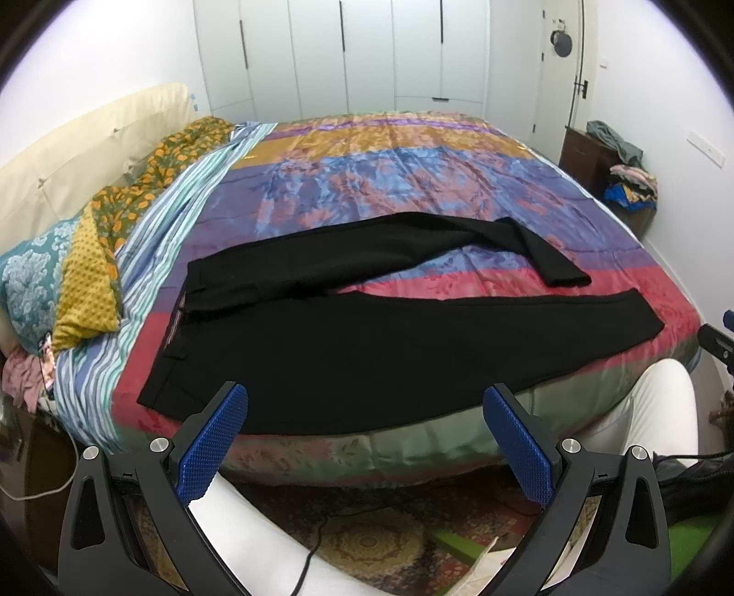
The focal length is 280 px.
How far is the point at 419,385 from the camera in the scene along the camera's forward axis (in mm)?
335

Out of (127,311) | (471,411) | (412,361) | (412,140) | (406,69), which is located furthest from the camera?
(406,69)

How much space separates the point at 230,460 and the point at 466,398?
0.321 meters

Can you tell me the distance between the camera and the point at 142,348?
15.76 inches

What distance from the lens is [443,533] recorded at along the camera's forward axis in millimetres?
449

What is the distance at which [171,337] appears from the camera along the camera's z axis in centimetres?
41.2

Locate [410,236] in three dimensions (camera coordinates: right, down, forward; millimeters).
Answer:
(96, -133, 552)

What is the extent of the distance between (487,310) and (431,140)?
89.7 centimetres

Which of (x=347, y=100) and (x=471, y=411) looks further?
(x=347, y=100)

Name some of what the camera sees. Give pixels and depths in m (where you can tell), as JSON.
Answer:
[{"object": "cream headboard", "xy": [83, 151]}, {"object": "patterned rug", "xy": [367, 541], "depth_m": 0.531}, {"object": "multicoloured bedspread", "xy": [404, 184], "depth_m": 0.728}]

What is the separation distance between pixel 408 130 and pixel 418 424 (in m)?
1.222

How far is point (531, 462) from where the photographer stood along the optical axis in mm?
64

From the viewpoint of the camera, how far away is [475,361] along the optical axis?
0.350 m

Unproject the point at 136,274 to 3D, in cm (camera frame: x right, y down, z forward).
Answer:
(-57.3, -7.1, 54.7)

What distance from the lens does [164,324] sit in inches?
17.23

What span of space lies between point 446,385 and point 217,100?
2.654 meters

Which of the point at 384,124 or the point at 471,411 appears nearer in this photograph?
the point at 471,411

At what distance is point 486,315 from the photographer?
408 mm
